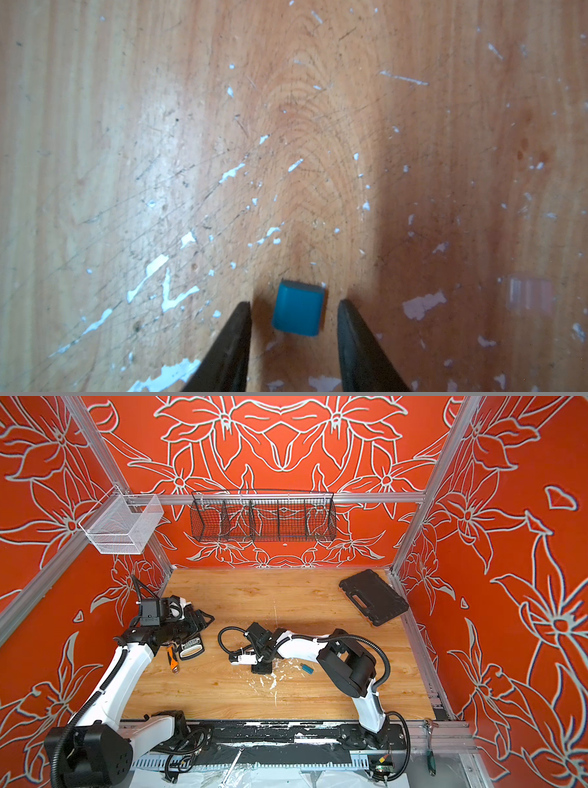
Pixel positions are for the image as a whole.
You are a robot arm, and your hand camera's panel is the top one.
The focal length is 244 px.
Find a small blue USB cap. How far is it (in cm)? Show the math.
Pixel: (297, 308)
Opposite edges: (275, 304), (323, 313)
Size in the image = sqrt((323 - 275)**2 + (313 - 304)**2) = 49 px
Actual size ~ 2.0 cm
Depth = focal length * actual size / size in the image = 244 * 2.0 / 49 = 10.0 cm
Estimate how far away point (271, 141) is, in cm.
10.4
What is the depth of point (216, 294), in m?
0.103
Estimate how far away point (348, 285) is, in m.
0.106
